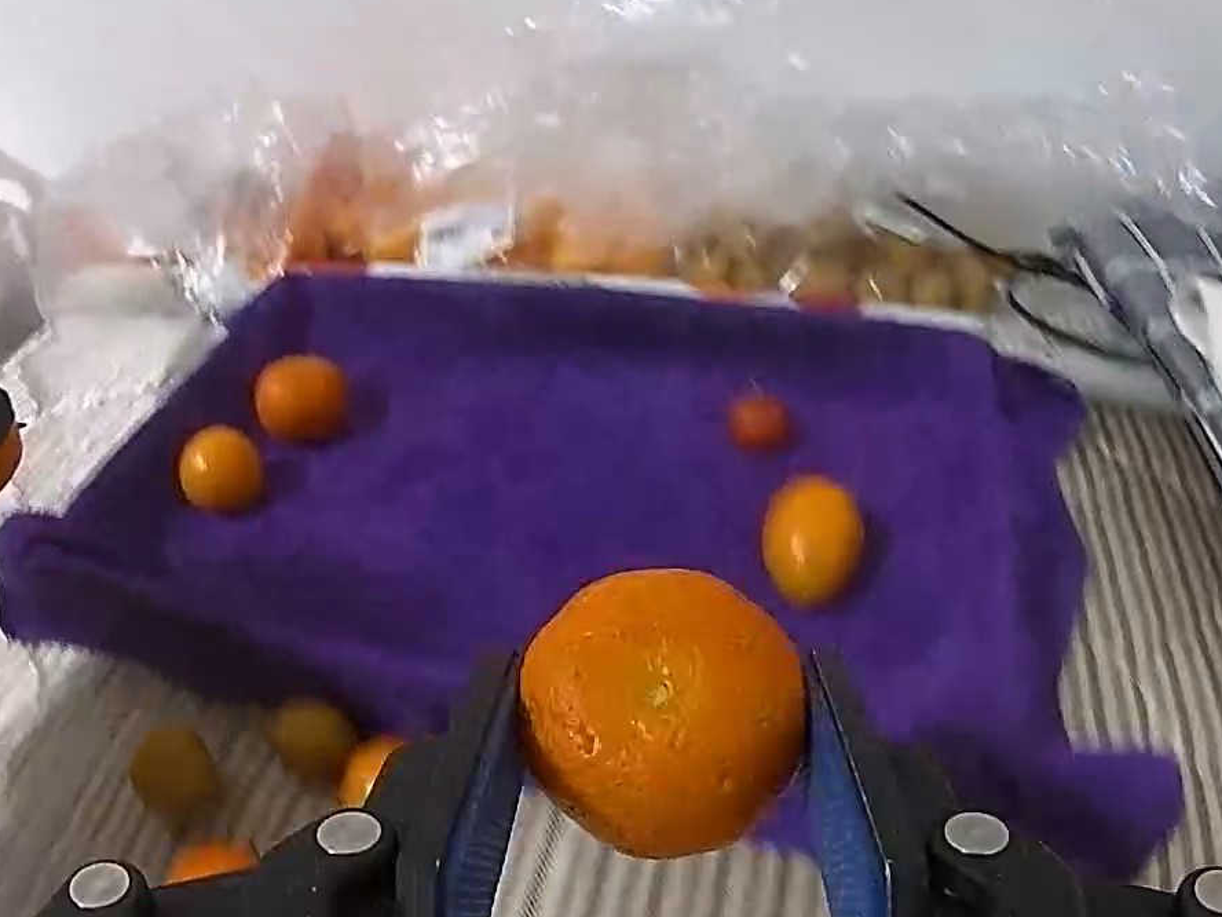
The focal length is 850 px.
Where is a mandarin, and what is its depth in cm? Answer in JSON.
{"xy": [662, 709], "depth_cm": 10.0}
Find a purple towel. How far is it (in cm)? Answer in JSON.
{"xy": [534, 511], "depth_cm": 30.9}
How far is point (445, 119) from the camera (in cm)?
42.7
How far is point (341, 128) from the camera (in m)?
0.474
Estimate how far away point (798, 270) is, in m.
0.408
